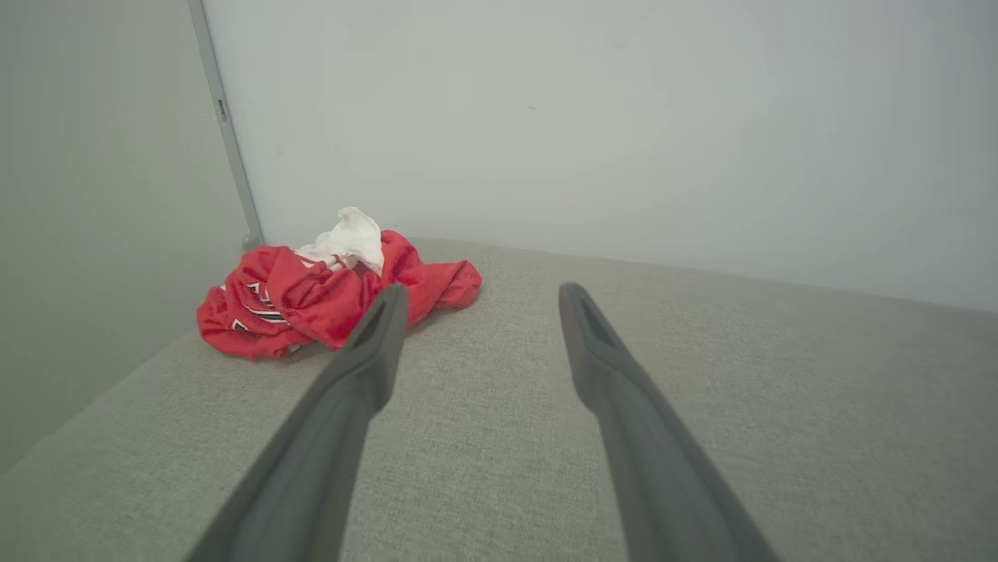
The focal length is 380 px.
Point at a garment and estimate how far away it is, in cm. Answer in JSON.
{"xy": [285, 303], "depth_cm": 28.3}
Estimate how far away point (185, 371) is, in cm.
30.9
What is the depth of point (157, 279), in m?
0.65
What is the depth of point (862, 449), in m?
0.23
